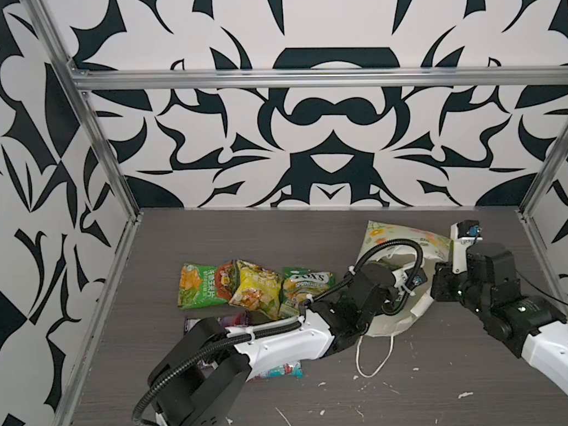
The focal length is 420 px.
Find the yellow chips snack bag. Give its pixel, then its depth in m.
(258, 289), 0.979 m
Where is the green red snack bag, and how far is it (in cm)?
(202, 285), 102.1 cm
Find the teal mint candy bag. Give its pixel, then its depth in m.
(296, 370), 0.902 m
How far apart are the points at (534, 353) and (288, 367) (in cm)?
50.2
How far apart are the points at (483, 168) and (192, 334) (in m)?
0.980
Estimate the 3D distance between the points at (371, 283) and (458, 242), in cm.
19.5
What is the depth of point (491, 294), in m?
0.609
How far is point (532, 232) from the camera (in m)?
1.249
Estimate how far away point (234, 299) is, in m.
0.960
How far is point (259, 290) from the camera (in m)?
0.978
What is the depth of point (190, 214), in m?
1.270
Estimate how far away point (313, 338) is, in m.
0.606
